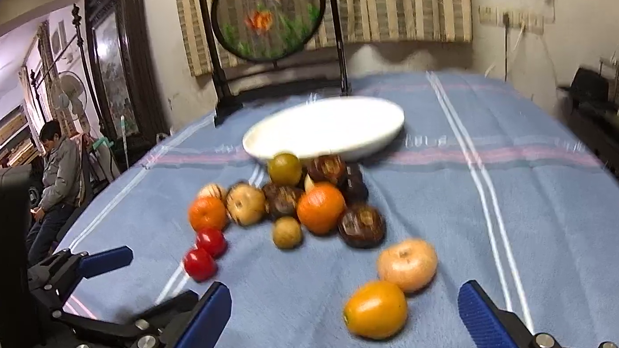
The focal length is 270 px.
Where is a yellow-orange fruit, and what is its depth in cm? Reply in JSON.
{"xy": [375, 310], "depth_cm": 15.4}
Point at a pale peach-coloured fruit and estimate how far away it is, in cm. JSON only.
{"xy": [407, 264], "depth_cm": 18.1}
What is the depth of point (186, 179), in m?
0.397
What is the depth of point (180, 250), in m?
0.258
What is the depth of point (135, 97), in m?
1.196
